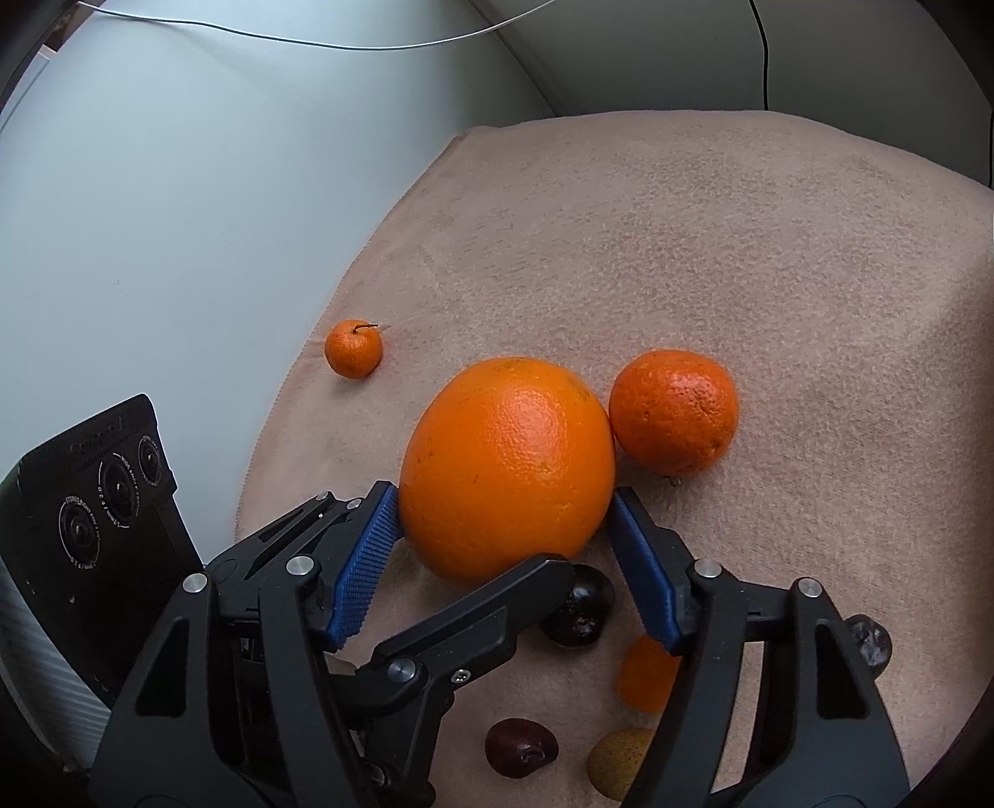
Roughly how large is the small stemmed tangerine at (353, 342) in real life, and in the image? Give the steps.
Physical size ≈ 3.7 cm
Edges: (353, 319), (353, 379)
Size in the image = 379 − 319 = 60 px
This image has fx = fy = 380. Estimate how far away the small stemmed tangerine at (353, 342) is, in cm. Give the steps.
Depth = focal length × physical size ÷ size in the image = 380 × 3.7 ÷ 60 = 23.4 cm
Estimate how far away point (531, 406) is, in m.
0.096
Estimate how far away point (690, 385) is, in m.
0.092
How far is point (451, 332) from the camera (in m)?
0.200
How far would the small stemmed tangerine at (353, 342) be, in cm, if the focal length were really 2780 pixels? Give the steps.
Depth = focal length × physical size ÷ size in the image = 2780 × 3.7 ÷ 60 = 171.4 cm
